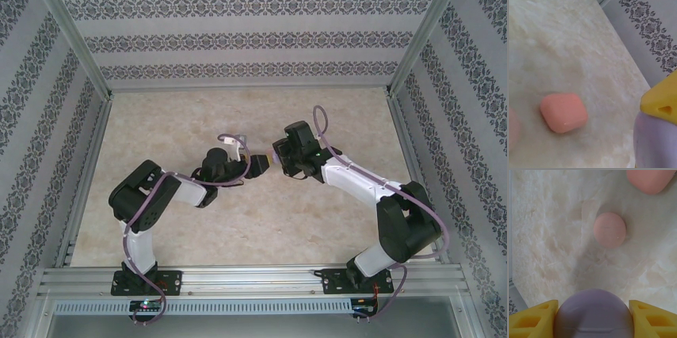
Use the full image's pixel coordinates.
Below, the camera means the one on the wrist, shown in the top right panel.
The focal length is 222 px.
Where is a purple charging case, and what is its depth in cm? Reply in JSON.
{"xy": [661, 152], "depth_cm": 9.9}
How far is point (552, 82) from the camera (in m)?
0.283
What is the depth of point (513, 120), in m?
0.183
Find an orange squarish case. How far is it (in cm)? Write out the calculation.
Position in the image: (563, 112)
Endpoints: (557, 93), (570, 130)
Span in the image = sqrt((570 - 557)^2 + (130 - 93)^2) = 39 px
Actual span: about 4.4 cm
Distance = focal length * actual span / span in the image = 222 * 4.4 / 39 = 25.0 cm
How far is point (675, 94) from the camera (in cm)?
9.5
